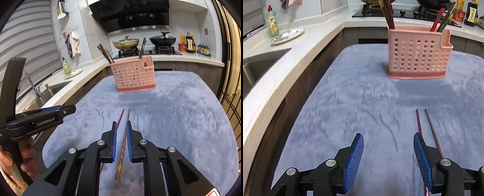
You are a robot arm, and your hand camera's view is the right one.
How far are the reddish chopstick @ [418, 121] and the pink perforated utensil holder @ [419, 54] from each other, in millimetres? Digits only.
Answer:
178
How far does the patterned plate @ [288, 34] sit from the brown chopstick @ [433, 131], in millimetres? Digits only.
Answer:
789
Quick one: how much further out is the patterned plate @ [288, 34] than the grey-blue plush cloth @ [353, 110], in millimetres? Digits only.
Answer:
311
